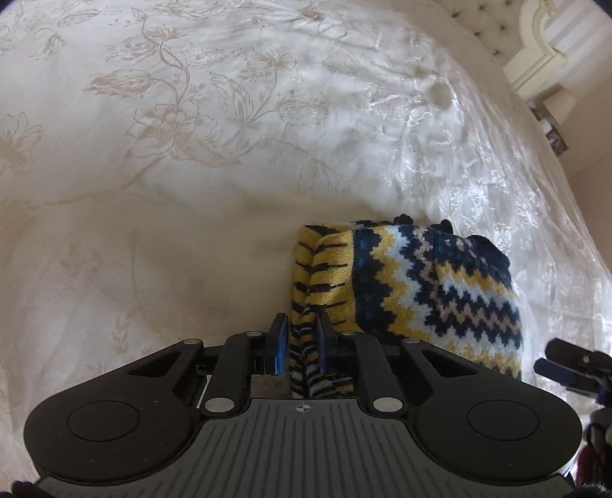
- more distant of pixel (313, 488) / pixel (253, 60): pixel (253, 60)
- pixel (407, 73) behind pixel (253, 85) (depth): 6.4 in
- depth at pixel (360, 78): 10.7 in
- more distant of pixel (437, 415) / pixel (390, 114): pixel (390, 114)
